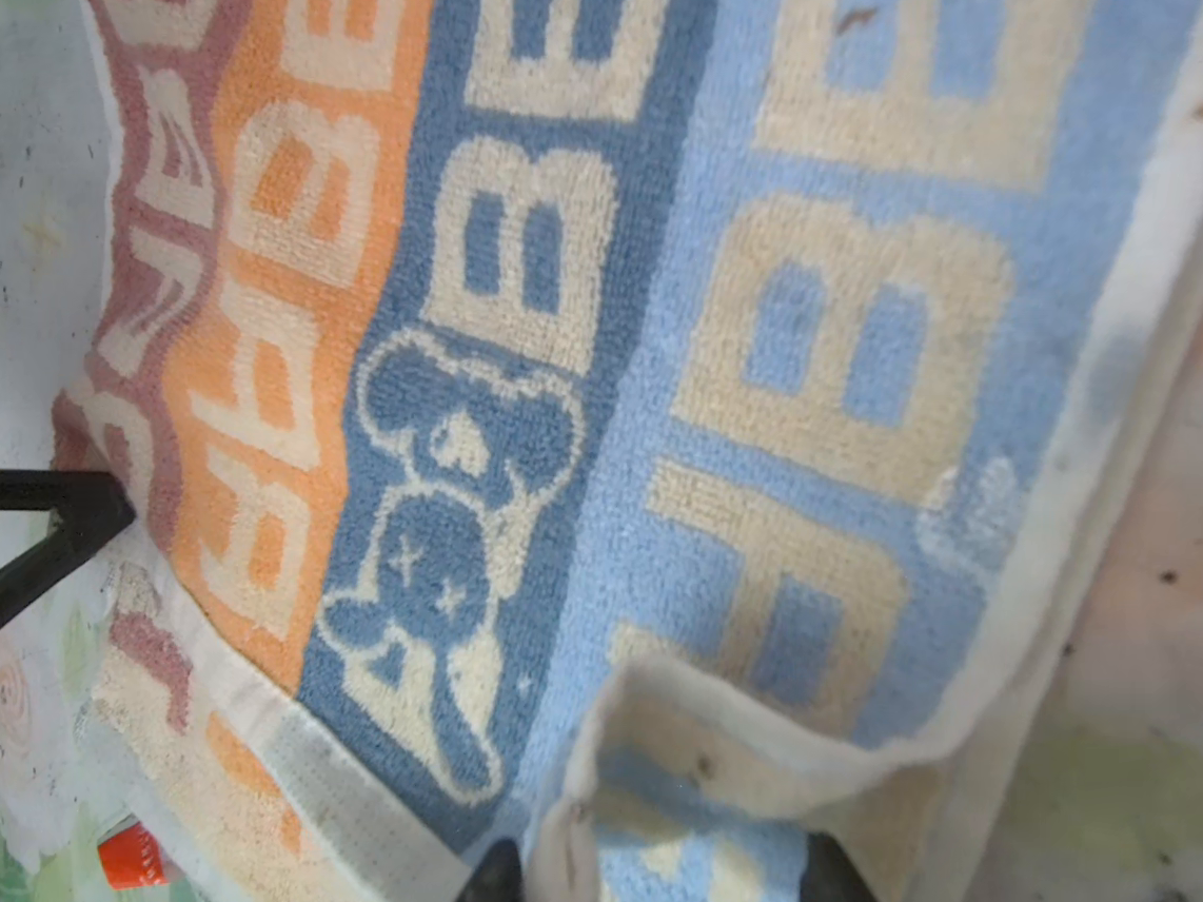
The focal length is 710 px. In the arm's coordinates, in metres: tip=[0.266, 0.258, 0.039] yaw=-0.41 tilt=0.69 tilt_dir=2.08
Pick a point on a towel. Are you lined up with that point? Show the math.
Towel: pixel (655, 296)
Going straight down, the gripper lands at: (729, 800)
Offset right in the image ≈ -0.014 m
Offset up in the image ≈ 0.074 m
Image right, in the arm's axes = (cos(yaw), sin(yaw)) = (cos(-0.41), sin(-0.41)) = (0.917, -0.399)
Image up, in the arm's axes = (-sin(yaw), cos(yaw)) = (0.399, 0.917)
Move = offset right × image right + offset up × image up = -0.014 × (0.917, -0.399) + 0.074 × (0.399, 0.917) = (0.017, 0.073) m
Goal = tip + move = (0.266, 0.258) + (0.017, 0.073) = (0.283, 0.331) m
Length of the move = √(0.017² + 0.073²) = 0.075 m
Lined up (within 0.02 m)? 0.075 ≥ 0.02, so no
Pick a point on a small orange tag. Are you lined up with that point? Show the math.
Small orange tag: pixel (129, 860)
Going straight down, the gripper lands at: (729, 800)
Offset right in the image ≈ -0.224 m
Offset up in the image ≈ -0.082 m
Image right, in the arm's axes = (cos(yaw), sin(yaw)) = (cos(-0.41), sin(-0.41)) = (0.917, -0.399)
Image up, in the arm's axes = (-sin(yaw), cos(yaw)) = (0.399, 0.917)
Move = offset right × image right + offset up × image up = -0.224 × (0.917, -0.399) + (-0.082) × (0.399, 0.917) = (-0.238, 0.014) m
Goal = tip + move = (0.266, 0.258) + (-0.238, 0.014) = (0.028, 0.272) m
Length of the move = √((-0.238)² + 0.014²) = 0.238 m
Lined up (within 0.02 m)? 0.238 ≥ 0.02, so no
